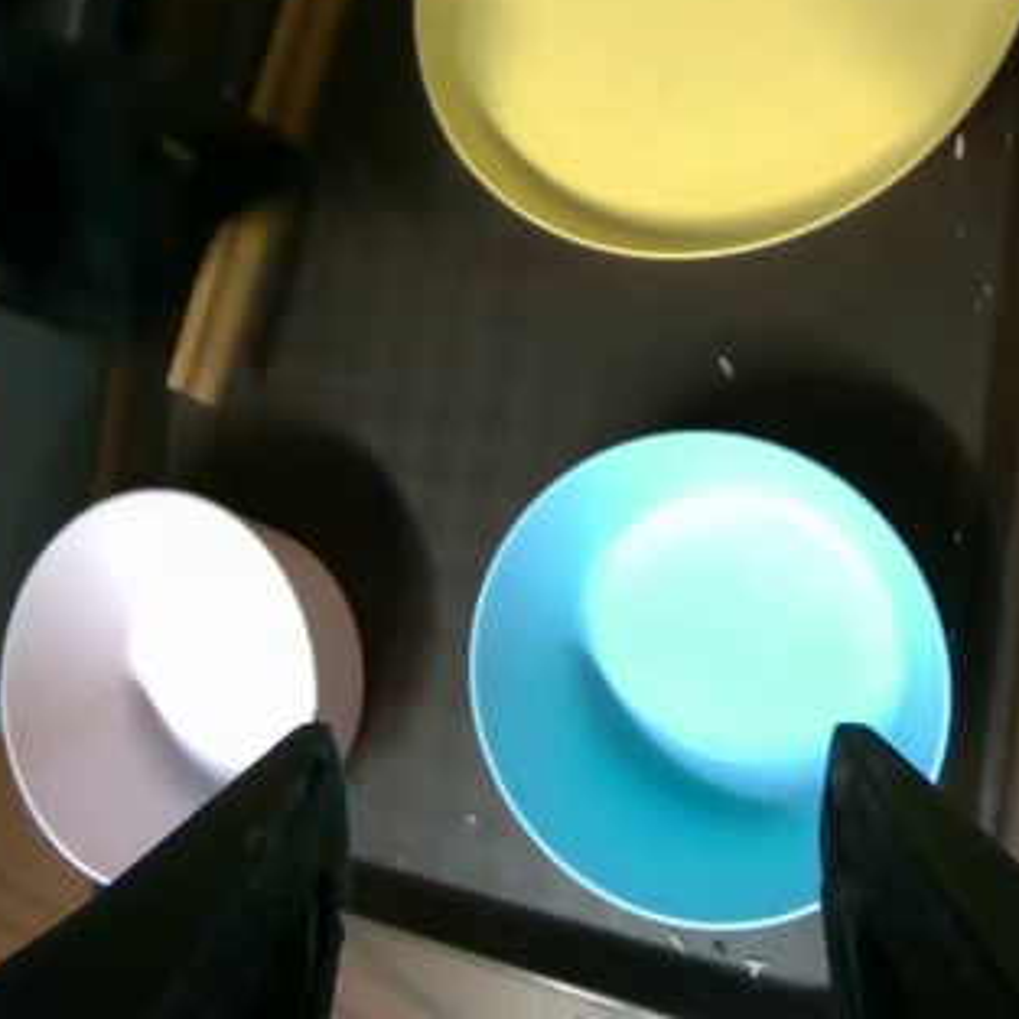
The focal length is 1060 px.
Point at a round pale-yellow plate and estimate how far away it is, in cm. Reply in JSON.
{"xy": [721, 14], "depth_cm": 31.9}
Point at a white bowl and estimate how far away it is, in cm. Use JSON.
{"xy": [183, 649], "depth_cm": 36.2}
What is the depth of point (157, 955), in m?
0.063
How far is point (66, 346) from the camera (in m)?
0.378
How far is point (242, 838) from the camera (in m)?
0.077
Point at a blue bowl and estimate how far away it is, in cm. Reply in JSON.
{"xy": [704, 594], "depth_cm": 30.5}
